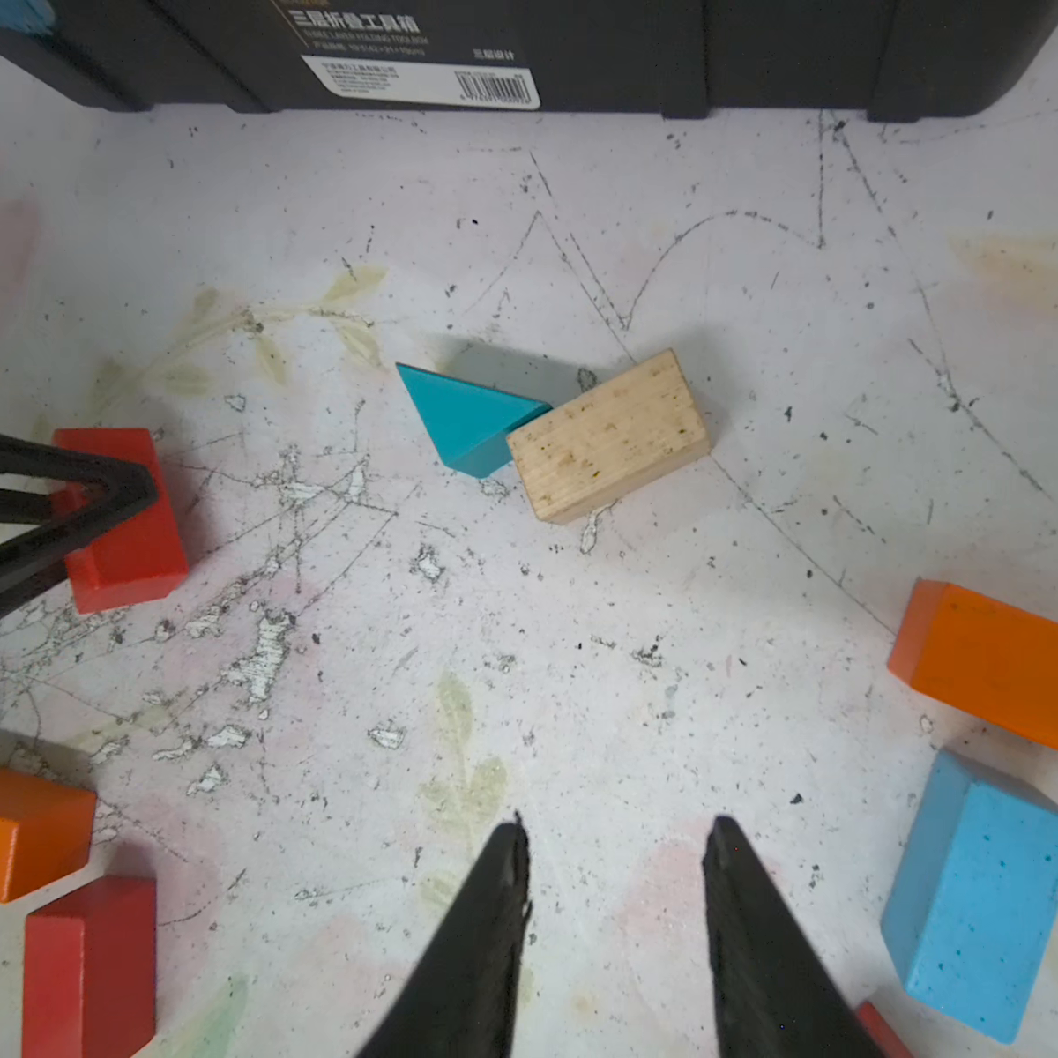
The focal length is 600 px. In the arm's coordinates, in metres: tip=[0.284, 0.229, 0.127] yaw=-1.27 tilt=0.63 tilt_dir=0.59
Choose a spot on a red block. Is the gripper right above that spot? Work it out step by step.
Red block: pixel (89, 960)
Going straight down, the gripper lands at: (676, 724)
Offset right in the image ≈ -0.211 m
Offset up in the image ≈ -0.084 m
Image right, in the arm's axes = (cos(yaw), sin(yaw)) = (cos(-1.27), sin(-1.27)) = (0.296, -0.955)
Image up, in the arm's axes = (-sin(yaw), cos(yaw)) = (0.955, 0.296)
Move = offset right * image right + offset up * image up = -0.211 * (0.296, -0.955) + (-0.084) * (0.955, 0.296) = (-0.143, 0.177) m
Goal = tip + move = (0.284, 0.229) + (-0.143, 0.177) = (0.141, 0.406) m
Distance to move = sqrt((-0.143)^2 + 0.177^2) = 0.228 m
Lined up (within 0.02 m)? 0.228 >= 0.02, so no
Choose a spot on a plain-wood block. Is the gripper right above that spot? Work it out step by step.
Plain-wood block: pixel (629, 431)
Going straight down, the gripper lands at: (676, 724)
Offset right in the image ≈ -0.011 m
Offset up in the image ≈ 0.088 m
Image right, in the arm's axes = (cos(yaw), sin(yaw)) = (cos(-1.27), sin(-1.27)) = (0.296, -0.955)
Image up, in the arm's axes = (-sin(yaw), cos(yaw)) = (0.955, 0.296)
Move = offset right * image right + offset up * image up = -0.011 * (0.296, -0.955) + 0.088 * (0.955, 0.296) = (0.081, 0.037) m
Goal = tip + move = (0.284, 0.229) + (0.081, 0.037) = (0.365, 0.266) m
Distance to move = sqrt(0.081^2 + 0.037^2) = 0.089 m
Lined up (within 0.02 m)? 0.089 >= 0.02, so no
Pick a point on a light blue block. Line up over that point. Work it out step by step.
Light blue block: pixel (994, 843)
Going straight down, the gripper lands at: (676, 724)
Offset right in the image ≈ 0.087 m
Offset up in the image ≈ -0.020 m
Image right, in the arm's axes = (cos(yaw), sin(yaw)) = (cos(-1.27), sin(-1.27)) = (0.296, -0.955)
Image up, in the arm's axes = (-sin(yaw), cos(yaw)) = (0.955, 0.296)
Move = offset right * image right + offset up * image up = 0.087 * (0.296, -0.955) + (-0.020) * (0.955, 0.296) = (0.007, -0.089) m
Goal = tip + move = (0.284, 0.229) + (0.007, -0.089) = (0.291, 0.140) m
Distance to move = sqrt(0.007^2 + (-0.089)^2) = 0.089 m
Lined up to begin with (within 0.02 m)? 0.089 >= 0.02, so no
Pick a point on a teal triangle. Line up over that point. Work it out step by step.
Teal triangle: pixel (471, 416)
Going straight down, the gripper lands at: (676, 724)
Offset right in the image ≈ -0.065 m
Offset up in the image ≈ 0.095 m
Image right, in the arm's axes = (cos(yaw), sin(yaw)) = (cos(-1.27), sin(-1.27)) = (0.296, -0.955)
Image up, in the arm's axes = (-sin(yaw), cos(yaw)) = (0.955, 0.296)
Move = offset right * image right + offset up * image up = -0.065 * (0.296, -0.955) + 0.095 * (0.955, 0.296) = (0.071, 0.090) m
Goal = tip + move = (0.284, 0.229) + (0.071, 0.090) = (0.355, 0.319) m
Distance to move = sqrt(0.071^2 + 0.090^2) = 0.115 m
Lined up to begin with (within 0.02 m)? 0.115 >= 0.02, so no
